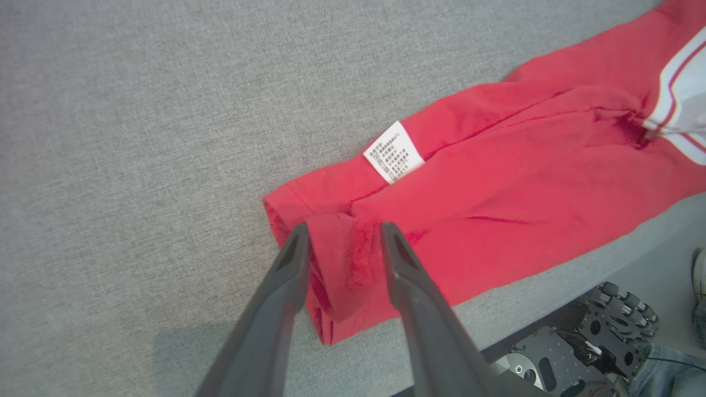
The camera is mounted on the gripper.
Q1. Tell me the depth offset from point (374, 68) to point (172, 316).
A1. -1.0in

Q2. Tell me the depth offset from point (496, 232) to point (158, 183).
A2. -1.4in

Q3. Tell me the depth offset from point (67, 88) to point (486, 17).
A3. 2.0in

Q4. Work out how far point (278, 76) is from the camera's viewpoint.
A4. 6.0in

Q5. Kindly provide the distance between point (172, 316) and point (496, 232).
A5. 7.5in

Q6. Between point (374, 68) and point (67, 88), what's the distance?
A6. 6.5in

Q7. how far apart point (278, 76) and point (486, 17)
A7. 5.8in

